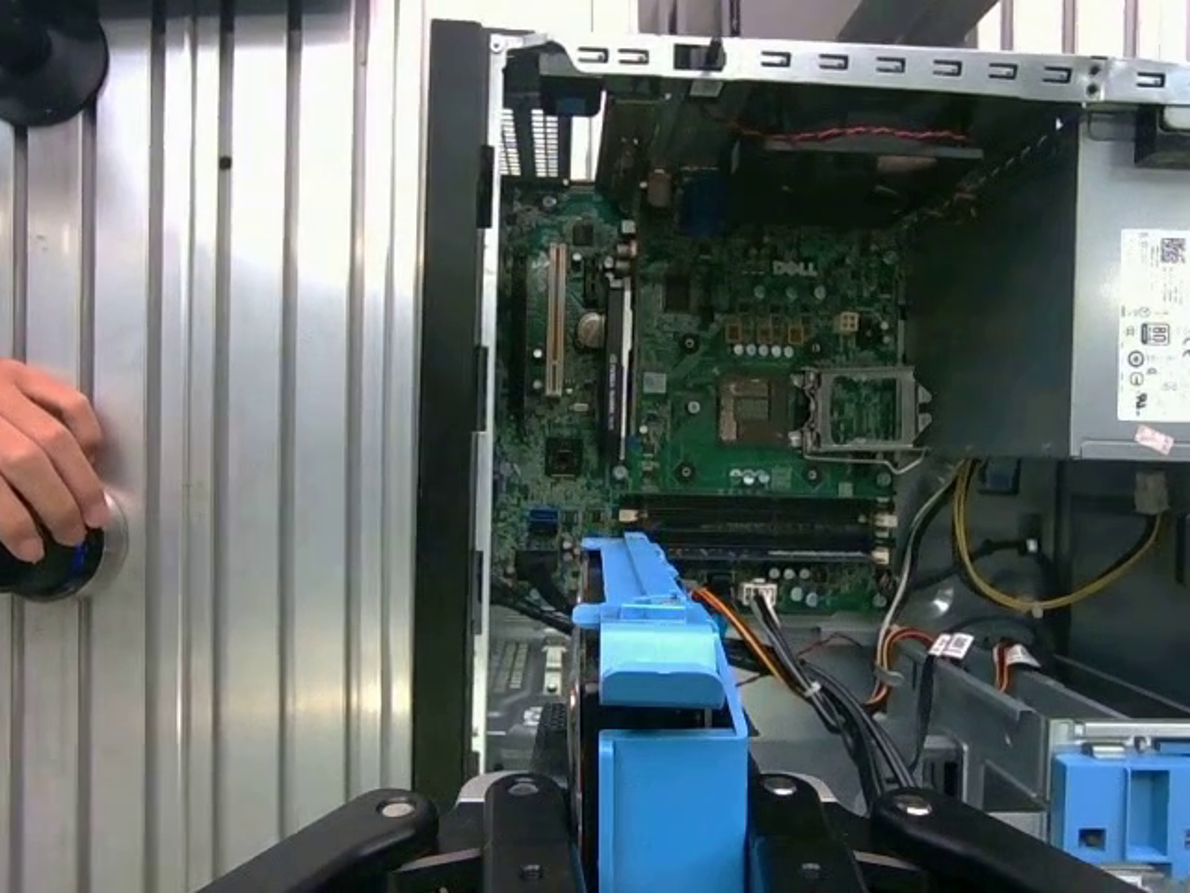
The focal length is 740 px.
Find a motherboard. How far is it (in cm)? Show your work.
Pixel: (700, 389)
Edges: (688, 578), (712, 236)
Span in pixels = √((712 − 688)² + (578 − 236)²) = 343 px
Actual span ≈ 19.8 cm
Distance from the camera = focal length × actual span / span in pixels = 740 × 19.8 / 343 = 42.7 cm
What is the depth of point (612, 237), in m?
0.426
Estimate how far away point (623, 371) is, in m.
0.359
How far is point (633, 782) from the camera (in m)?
0.107
